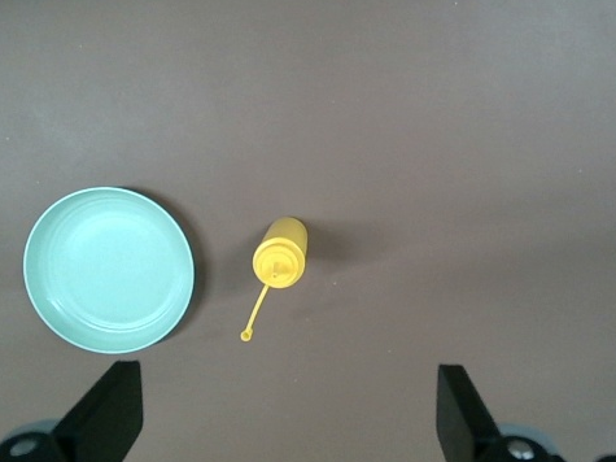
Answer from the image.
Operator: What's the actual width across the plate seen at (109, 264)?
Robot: 19.7 centimeters
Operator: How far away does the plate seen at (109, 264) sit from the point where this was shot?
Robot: 59.7 centimeters
